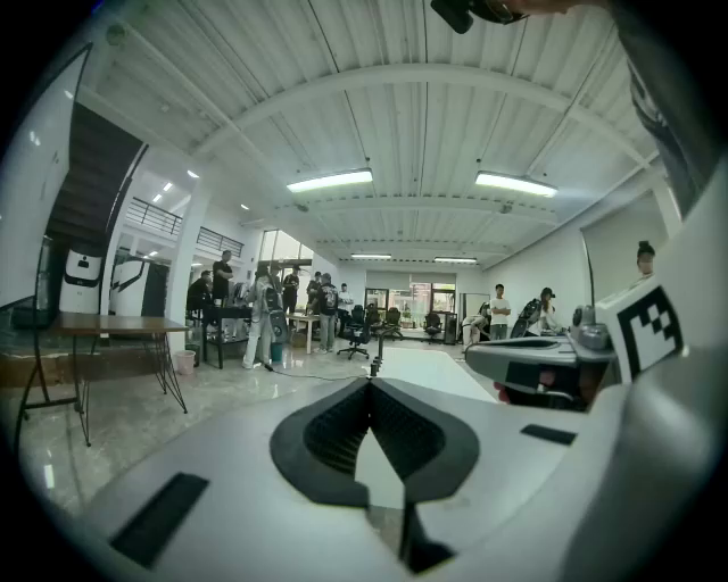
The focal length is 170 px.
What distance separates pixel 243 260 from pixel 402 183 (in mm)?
7843

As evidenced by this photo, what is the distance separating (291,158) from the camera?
186.8 cm

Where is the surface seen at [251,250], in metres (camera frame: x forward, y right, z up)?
(7.130, -5.432, 1.994)

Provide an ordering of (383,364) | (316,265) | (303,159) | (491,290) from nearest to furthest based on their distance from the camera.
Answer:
(383,364)
(303,159)
(491,290)
(316,265)

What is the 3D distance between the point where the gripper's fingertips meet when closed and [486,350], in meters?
0.11

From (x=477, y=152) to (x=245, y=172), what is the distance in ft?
10.67

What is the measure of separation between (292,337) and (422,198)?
3968 mm

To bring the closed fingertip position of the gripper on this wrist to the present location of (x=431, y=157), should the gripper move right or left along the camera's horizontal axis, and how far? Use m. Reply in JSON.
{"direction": "right", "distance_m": 0.800}

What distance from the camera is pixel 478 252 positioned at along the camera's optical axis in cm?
416.6

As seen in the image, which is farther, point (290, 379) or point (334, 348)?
point (334, 348)

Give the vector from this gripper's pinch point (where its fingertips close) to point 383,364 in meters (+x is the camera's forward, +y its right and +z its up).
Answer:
(1.338, 0.142, -0.581)

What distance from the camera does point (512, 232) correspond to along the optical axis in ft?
10.19

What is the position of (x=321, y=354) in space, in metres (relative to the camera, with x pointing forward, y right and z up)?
(3.444, -0.960, -1.299)

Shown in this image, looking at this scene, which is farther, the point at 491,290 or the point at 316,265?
the point at 316,265

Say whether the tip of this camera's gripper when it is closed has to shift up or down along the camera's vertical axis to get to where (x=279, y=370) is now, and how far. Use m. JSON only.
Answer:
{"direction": "down", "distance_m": 1.115}

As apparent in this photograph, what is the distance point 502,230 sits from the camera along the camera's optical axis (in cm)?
314.9

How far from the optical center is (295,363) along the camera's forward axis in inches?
106.26

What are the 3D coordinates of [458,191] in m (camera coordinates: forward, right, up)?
(2.289, 1.448, 1.598)

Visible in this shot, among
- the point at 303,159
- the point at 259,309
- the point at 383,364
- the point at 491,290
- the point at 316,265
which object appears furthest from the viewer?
the point at 316,265

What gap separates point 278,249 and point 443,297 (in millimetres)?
6774

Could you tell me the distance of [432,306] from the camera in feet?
18.55

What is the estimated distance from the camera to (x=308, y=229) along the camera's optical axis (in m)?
4.10

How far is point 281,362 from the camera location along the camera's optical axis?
265.0cm

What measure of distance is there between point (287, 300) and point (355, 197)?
3223 mm

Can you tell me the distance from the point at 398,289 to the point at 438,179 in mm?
4011

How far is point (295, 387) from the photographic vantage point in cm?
186.5

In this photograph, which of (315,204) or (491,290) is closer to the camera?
(315,204)
